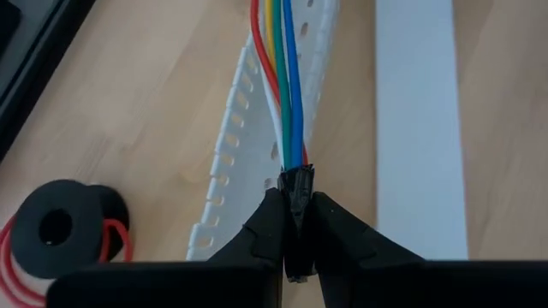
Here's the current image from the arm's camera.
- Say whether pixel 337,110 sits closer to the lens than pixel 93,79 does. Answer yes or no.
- yes
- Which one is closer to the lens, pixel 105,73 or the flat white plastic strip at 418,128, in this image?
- the flat white plastic strip at 418,128
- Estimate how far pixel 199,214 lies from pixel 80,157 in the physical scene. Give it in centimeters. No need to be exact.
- 13 centimeters
